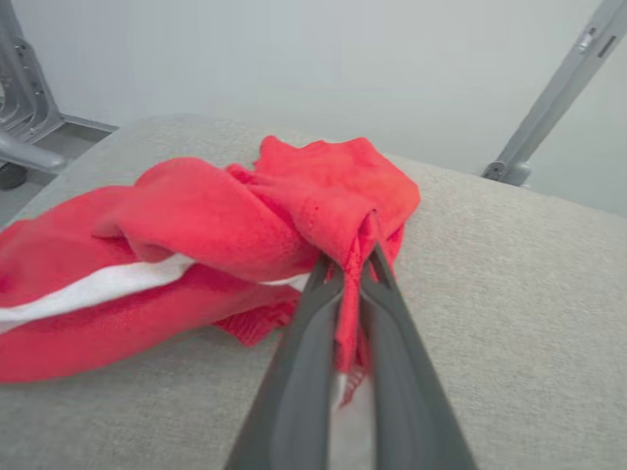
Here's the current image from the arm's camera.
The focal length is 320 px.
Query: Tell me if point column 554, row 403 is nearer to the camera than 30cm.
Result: Yep.
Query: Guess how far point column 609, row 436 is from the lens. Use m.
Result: 0.176m.
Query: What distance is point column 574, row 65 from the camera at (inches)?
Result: 18.4in.
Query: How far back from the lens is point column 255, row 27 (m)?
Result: 0.543m.
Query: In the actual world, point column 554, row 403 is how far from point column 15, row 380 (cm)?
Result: 29.9cm.
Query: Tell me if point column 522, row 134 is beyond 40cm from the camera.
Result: Yep.
